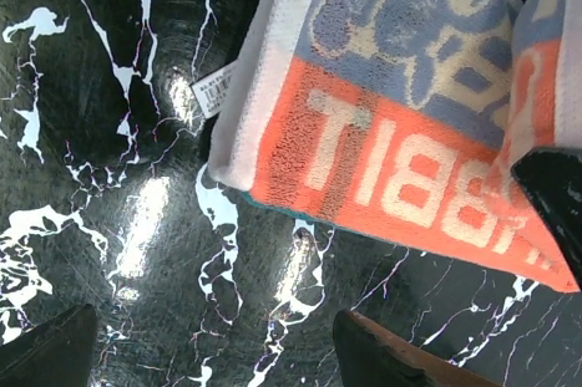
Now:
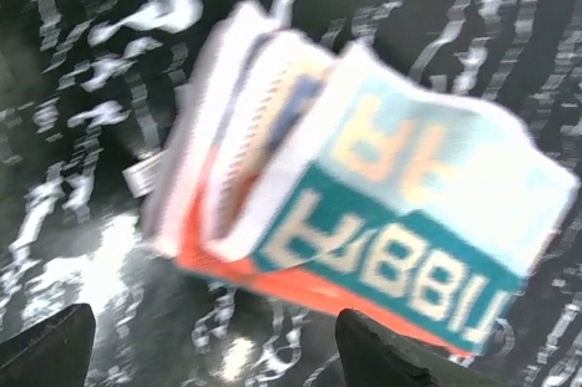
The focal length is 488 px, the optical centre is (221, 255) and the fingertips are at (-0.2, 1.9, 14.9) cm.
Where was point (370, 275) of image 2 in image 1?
[398, 200]
